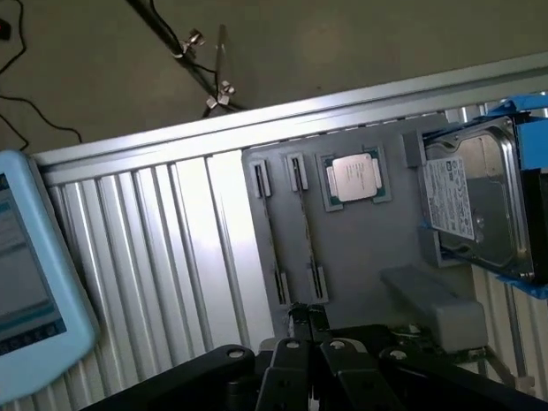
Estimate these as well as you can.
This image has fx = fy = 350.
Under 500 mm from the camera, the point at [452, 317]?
Yes.

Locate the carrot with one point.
No carrot in view, so I can't say.

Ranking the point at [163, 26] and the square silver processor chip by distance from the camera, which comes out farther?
The farther one is the point at [163, 26].

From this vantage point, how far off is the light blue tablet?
Roughly 330 mm from the viewpoint.

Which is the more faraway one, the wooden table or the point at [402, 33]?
I can't see the wooden table here.

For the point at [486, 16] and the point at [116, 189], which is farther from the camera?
Farther: the point at [486, 16]

